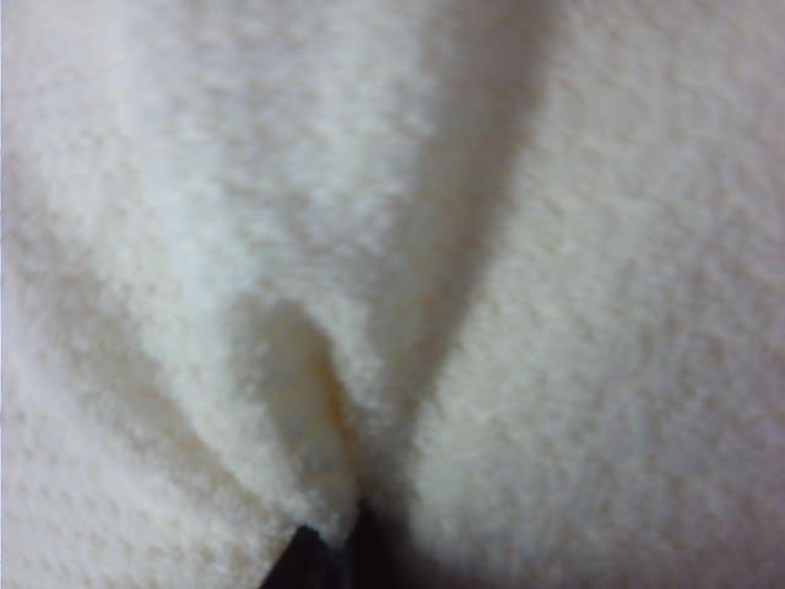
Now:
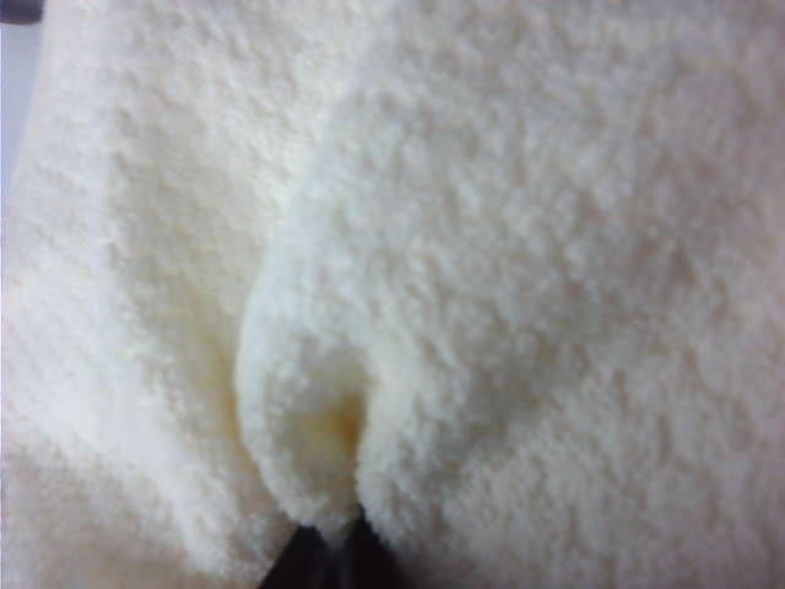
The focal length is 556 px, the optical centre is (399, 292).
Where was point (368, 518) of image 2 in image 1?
moved
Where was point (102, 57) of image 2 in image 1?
out of view
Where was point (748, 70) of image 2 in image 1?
out of view
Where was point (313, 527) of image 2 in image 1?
on the gripper
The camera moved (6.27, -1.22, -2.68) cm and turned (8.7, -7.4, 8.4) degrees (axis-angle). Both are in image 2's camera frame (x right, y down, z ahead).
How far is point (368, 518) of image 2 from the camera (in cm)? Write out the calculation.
In image 1: it moved, so can't triangulate
Depth by eye ≈ 8.8 cm
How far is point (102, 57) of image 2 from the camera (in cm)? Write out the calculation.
In image 1: out of view, so can't triangulate
Depth by eye ≈ 10.7 cm
